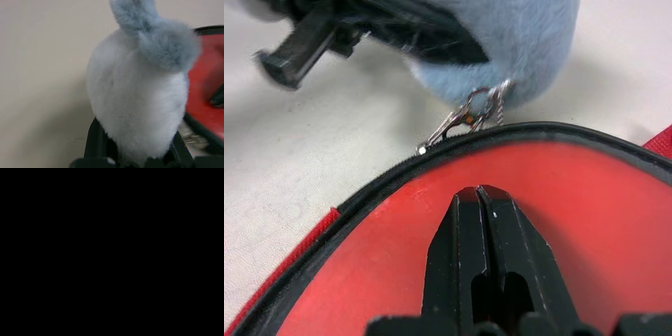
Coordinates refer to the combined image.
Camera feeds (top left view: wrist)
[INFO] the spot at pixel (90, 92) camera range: 7.4 cm
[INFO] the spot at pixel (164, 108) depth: 5.5 cm
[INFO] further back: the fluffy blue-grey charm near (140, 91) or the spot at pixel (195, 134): The spot at pixel (195, 134)
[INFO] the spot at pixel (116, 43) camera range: 6.7 cm
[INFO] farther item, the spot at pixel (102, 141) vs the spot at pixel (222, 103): The spot at pixel (222, 103)
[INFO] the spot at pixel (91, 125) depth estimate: 7.4 cm
